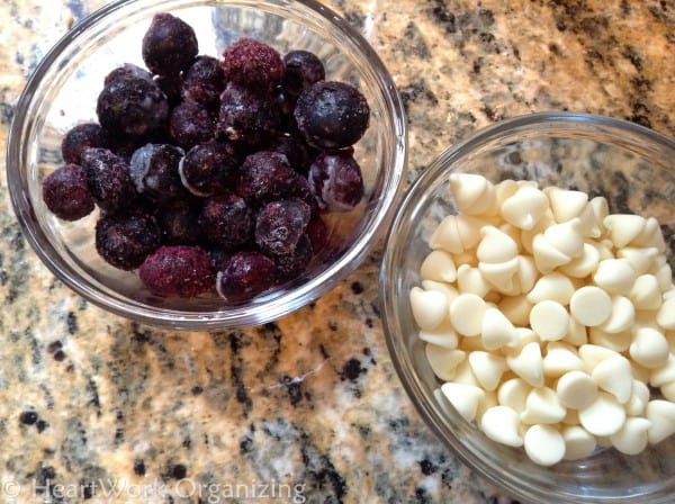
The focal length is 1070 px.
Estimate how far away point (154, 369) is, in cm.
27.4
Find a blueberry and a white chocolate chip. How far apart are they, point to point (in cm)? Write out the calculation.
Blueberry: at (332, 115), depth ≈ 24.8 cm
White chocolate chip: at (603, 415), depth ≈ 24.7 cm
Difference across the image ≈ 9.3 cm
Depth difference = 24.8 - 24.7 = 0.1 cm
Straight-line distance = sqrt(difference across the image^2 + depth difference^2) = sqrt(9.3^2 + 0.1^2) = 9.3 cm
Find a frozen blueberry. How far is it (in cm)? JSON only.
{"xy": [270, 179], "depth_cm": 24.9}
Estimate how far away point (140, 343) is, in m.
0.276
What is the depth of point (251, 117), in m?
0.251
